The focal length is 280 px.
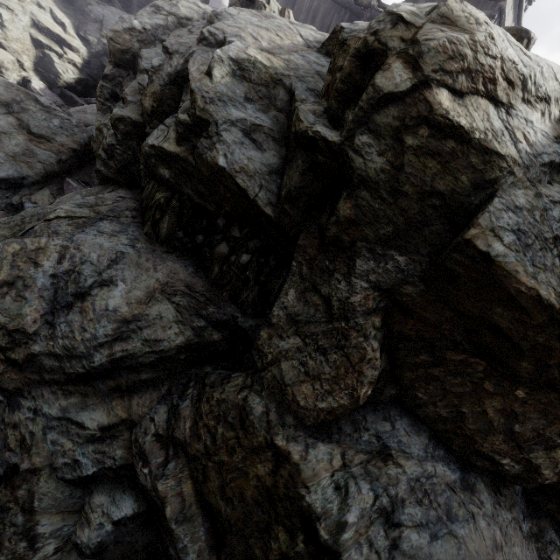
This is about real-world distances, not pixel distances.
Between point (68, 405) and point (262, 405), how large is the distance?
1.99 meters

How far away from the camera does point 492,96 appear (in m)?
2.07

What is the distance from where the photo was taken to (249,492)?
2287mm

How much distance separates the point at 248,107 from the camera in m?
3.48

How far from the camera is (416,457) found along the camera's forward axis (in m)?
2.51

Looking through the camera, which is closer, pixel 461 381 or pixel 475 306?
pixel 475 306

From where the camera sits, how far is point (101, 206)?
4.16 meters

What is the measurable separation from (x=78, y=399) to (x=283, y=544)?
7.63ft

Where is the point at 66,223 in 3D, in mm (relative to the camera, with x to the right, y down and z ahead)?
(-2738, -722, 3584)

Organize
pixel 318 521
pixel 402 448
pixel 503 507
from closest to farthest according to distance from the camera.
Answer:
pixel 318 521 → pixel 402 448 → pixel 503 507

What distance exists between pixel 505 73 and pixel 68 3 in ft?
69.5

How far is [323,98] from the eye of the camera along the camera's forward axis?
289cm

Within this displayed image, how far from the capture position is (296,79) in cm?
355

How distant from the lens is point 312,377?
2488 mm

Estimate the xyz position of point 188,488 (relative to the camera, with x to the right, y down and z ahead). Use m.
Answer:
(-0.86, 1.95, 2.62)

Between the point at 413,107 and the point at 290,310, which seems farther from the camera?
the point at 290,310

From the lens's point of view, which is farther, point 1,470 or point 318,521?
point 1,470

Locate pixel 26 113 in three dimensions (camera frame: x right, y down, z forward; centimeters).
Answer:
(-598, -394, 661)

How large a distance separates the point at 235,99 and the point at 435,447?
448cm

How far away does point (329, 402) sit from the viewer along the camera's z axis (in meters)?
2.40

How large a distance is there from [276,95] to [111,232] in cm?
280

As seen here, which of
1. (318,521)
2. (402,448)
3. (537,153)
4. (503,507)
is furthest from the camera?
(503,507)

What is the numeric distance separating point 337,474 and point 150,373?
214 cm
